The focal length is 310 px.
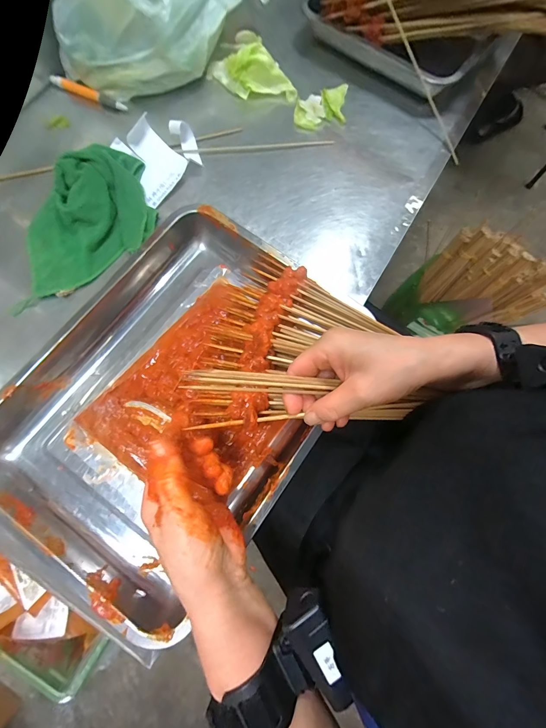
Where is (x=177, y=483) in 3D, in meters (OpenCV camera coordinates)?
(-0.068, 0.085, 0.222)

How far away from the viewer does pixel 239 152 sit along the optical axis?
47.7 cm

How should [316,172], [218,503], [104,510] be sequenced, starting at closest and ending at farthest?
[218,503] < [104,510] < [316,172]

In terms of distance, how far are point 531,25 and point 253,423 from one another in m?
0.698

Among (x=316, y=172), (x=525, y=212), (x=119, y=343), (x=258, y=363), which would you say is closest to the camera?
(x=258, y=363)

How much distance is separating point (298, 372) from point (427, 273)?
2.401ft

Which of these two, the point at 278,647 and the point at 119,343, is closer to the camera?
the point at 278,647

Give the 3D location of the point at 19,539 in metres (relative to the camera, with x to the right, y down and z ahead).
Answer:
(-0.231, 0.160, 0.285)

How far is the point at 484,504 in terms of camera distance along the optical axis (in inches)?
6.49

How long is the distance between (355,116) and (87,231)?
1.464 feet

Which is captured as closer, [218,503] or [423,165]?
[218,503]

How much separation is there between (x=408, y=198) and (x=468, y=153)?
108.6 centimetres

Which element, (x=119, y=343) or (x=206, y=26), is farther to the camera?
(x=206, y=26)

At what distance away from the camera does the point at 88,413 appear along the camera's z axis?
341 millimetres

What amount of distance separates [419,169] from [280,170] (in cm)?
21.0

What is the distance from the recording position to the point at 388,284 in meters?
1.138

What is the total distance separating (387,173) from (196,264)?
1.040 ft

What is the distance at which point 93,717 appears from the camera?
818 millimetres

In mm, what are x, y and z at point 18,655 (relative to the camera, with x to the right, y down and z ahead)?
(-390, 446, 479)

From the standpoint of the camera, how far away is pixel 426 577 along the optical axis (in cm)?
16.0

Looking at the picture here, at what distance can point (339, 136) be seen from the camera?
490 mm

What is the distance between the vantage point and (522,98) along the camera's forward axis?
3.591ft

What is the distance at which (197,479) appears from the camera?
276 mm
